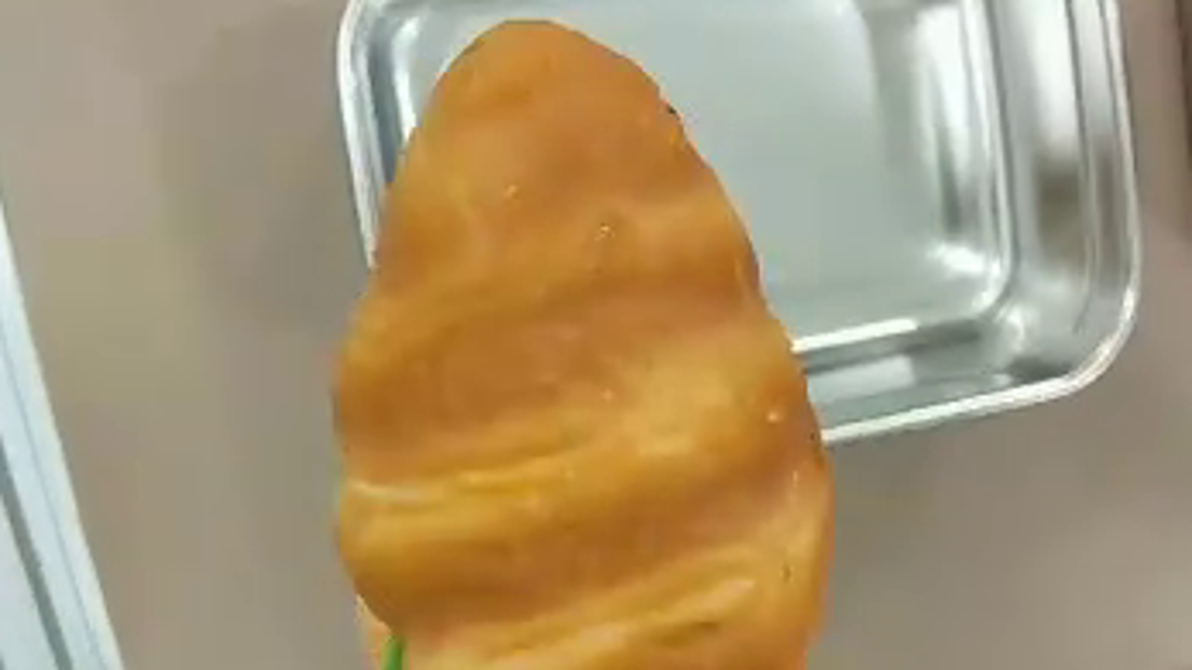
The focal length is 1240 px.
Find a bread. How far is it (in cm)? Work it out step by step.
Location: (582, 520)
Edges: (341, 541), (829, 541)
Span in pixels = 829 - 341 = 488 px
Actual span ≈ 4.9 cm
Depth = focal length · actual span / span in pixels = 1240 · 4.9 / 488 = 12.5 cm
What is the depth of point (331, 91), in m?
0.306
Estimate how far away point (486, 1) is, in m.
0.297
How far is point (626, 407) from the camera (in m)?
0.115
